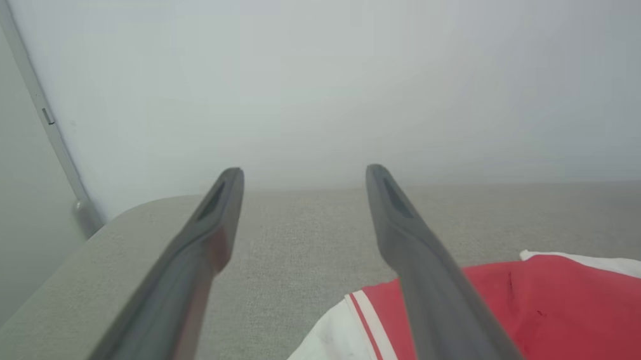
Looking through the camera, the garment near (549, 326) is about 9.1 in away.
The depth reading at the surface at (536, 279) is 9.8 in.
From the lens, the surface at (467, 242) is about 13.9 in away.
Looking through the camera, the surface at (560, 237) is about 13.7 in away.
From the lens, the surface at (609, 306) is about 9.0 in away.
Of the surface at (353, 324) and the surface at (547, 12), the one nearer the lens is the surface at (353, 324).
